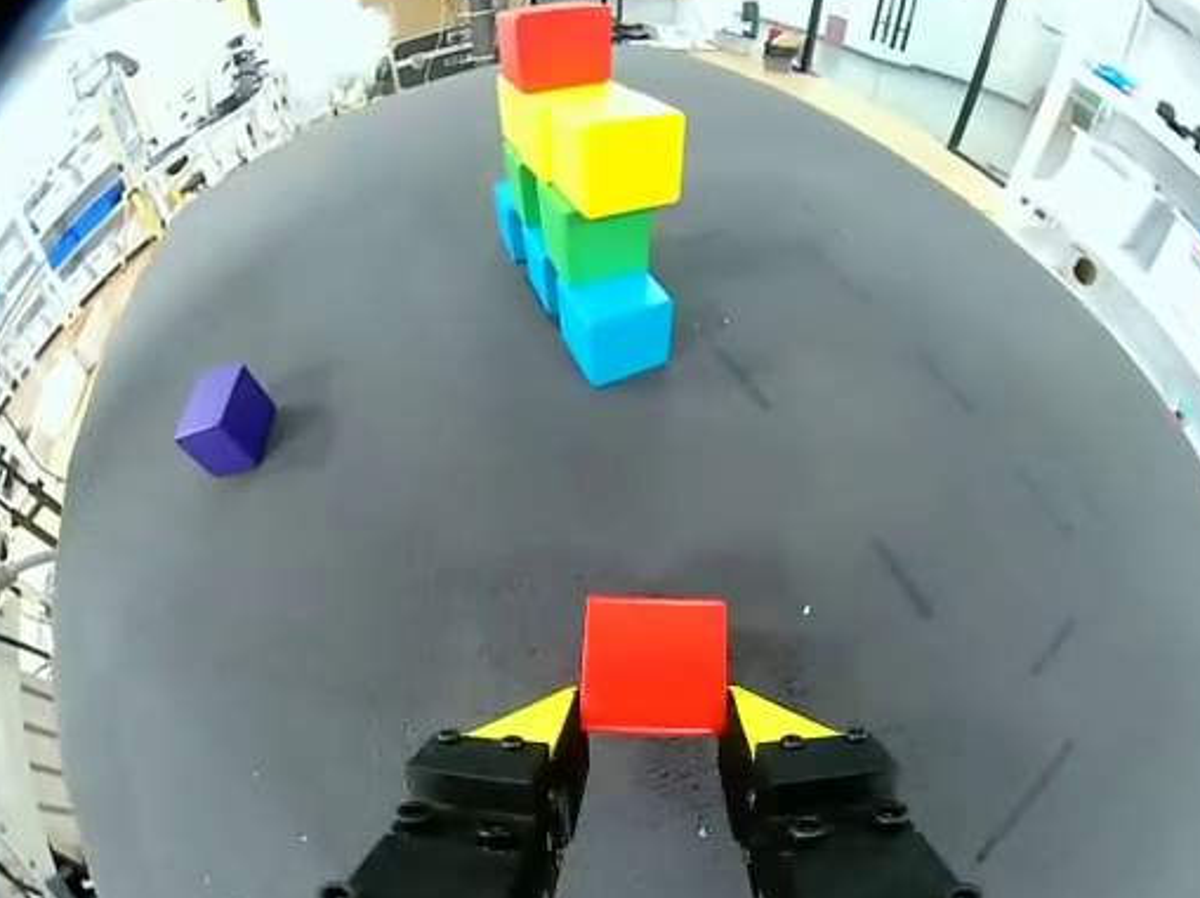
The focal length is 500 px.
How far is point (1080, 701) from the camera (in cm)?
12.5
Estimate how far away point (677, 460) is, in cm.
15.6
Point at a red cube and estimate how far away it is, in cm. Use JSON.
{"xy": [651, 649], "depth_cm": 10.2}
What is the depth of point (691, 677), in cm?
9.9
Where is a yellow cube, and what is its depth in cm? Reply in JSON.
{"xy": [616, 142], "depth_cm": 10.0}
